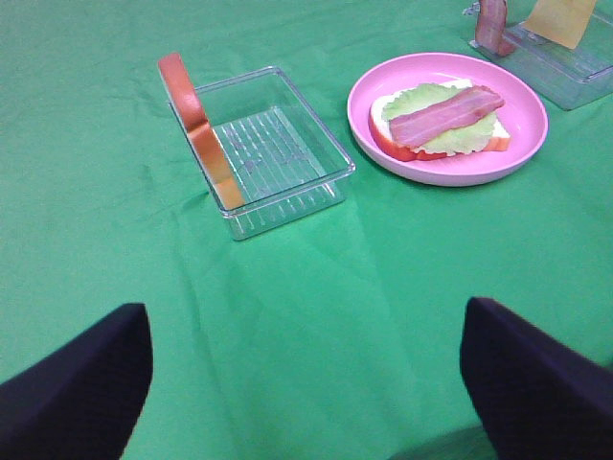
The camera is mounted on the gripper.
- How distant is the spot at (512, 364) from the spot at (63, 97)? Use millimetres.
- 637 mm
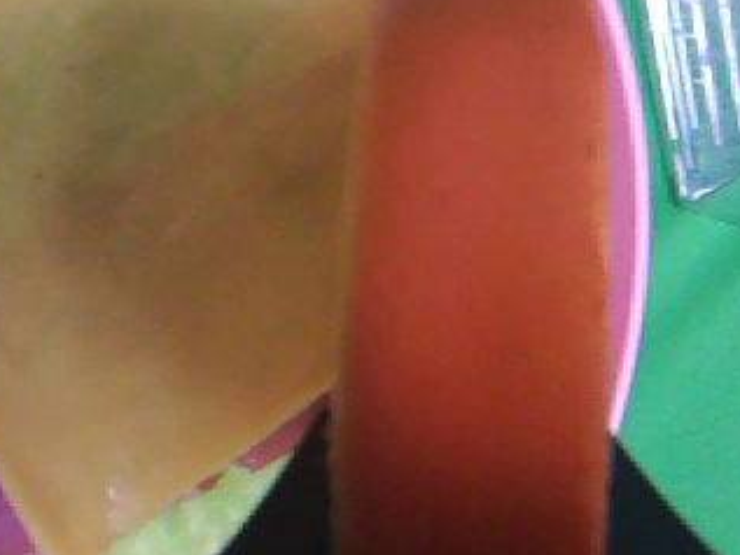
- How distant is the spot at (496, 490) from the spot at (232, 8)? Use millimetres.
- 112 mm
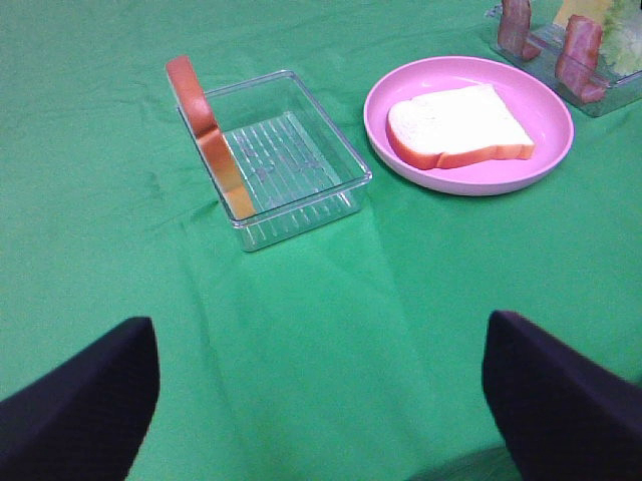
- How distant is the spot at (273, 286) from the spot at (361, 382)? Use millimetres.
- 110 mm
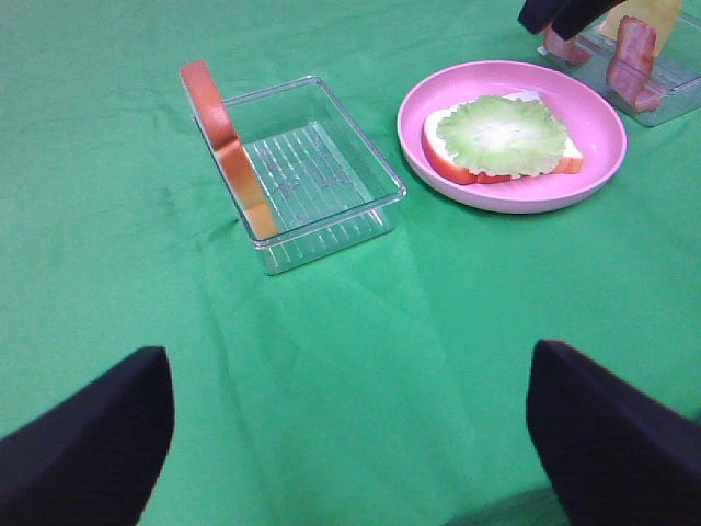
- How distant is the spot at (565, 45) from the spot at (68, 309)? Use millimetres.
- 570 mm
